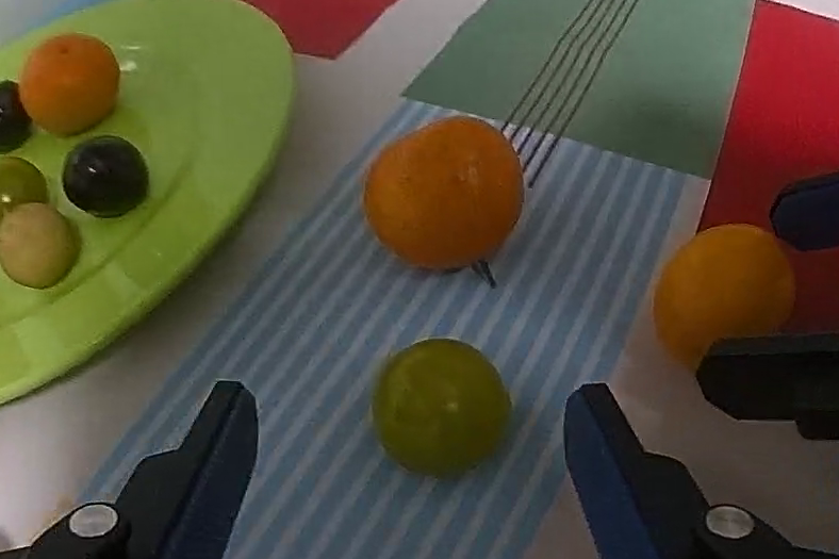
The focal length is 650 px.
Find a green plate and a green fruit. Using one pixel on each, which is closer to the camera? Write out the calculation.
Green plate: pixel (207, 65), depth ≈ 24.0 cm
Green fruit: pixel (438, 407), depth ≈ 12.4 cm
Depths: 12.4 < 24.0
Closer: green fruit
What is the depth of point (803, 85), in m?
0.21
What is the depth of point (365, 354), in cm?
16.0
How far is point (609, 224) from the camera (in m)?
0.18
